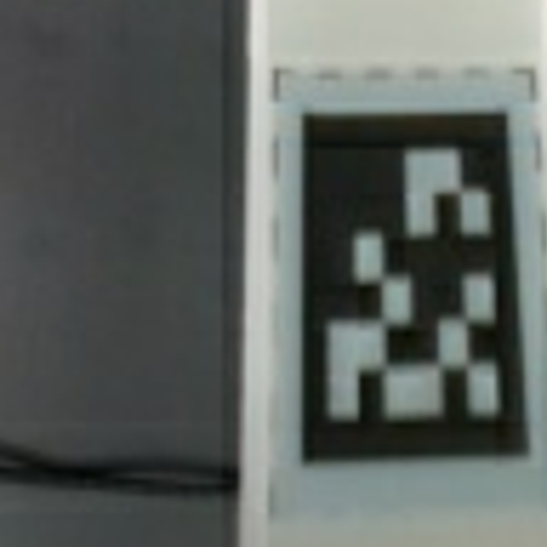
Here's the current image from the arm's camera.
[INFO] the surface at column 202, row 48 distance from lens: 29 centimetres.
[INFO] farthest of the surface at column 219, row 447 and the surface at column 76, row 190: The surface at column 219, row 447.
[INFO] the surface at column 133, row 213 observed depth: 33 centimetres.
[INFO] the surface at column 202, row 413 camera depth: 38 centimetres.
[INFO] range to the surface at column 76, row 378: 37 centimetres.
